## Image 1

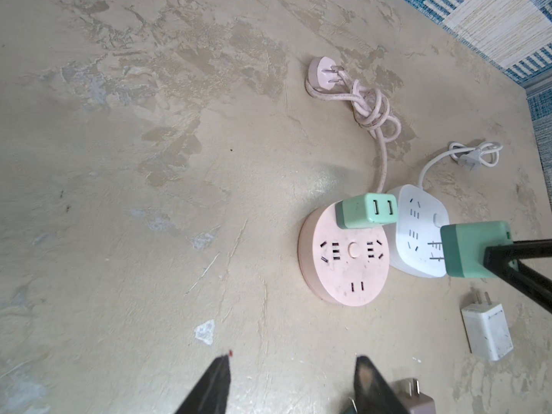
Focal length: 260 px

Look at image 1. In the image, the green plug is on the right.
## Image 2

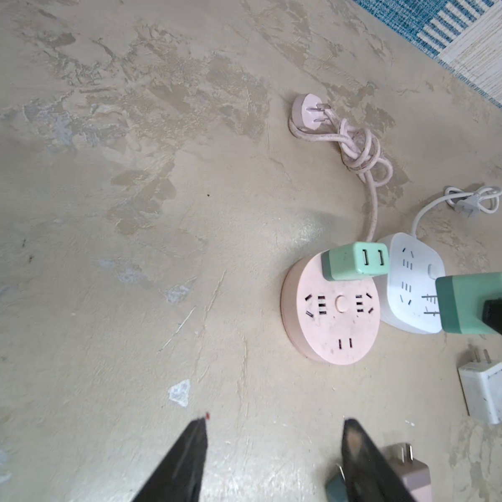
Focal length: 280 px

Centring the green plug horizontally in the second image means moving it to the left.
